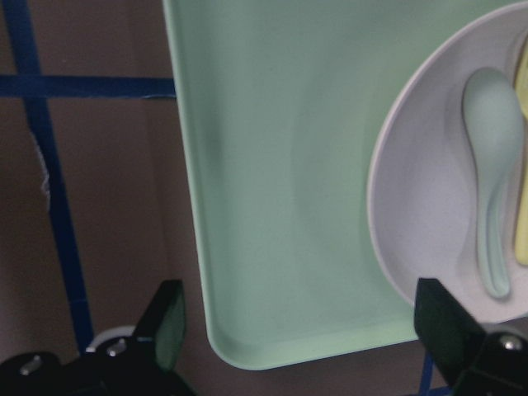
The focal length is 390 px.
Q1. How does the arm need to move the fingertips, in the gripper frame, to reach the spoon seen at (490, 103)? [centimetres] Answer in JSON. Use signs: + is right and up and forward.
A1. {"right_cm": 11.2, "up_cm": 7.8, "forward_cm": 8.0}

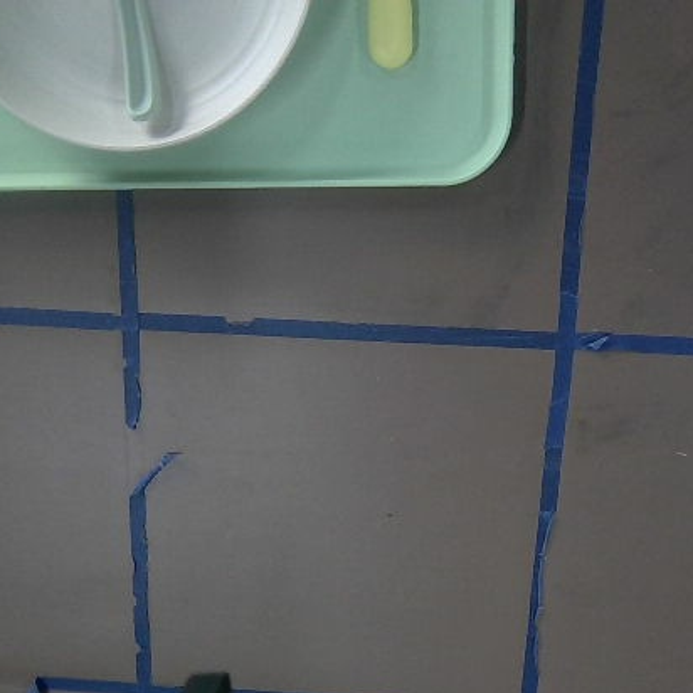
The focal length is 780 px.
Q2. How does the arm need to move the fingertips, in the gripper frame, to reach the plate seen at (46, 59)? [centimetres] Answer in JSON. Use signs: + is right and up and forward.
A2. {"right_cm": -19.8, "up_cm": 20.9, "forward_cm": 25.8}

